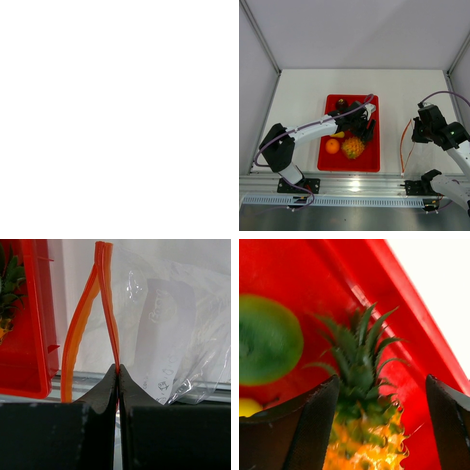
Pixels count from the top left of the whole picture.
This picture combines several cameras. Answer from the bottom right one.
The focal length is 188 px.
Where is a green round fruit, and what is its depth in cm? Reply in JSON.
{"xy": [262, 339], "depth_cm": 14.1}
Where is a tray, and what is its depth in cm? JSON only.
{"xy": [397, 292], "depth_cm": 14.9}
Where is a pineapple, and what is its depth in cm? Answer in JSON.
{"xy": [365, 431], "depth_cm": 14.9}
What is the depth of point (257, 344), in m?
0.140
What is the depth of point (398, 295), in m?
0.151
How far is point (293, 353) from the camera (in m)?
0.161
